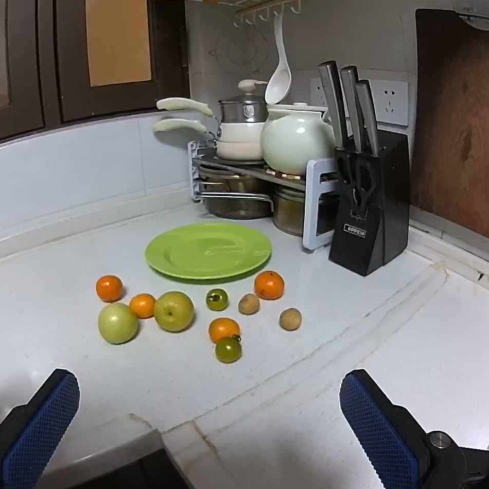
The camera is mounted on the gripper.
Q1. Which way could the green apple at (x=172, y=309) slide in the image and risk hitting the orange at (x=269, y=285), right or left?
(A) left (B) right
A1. B

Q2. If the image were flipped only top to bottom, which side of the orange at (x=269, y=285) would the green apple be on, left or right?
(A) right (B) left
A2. B

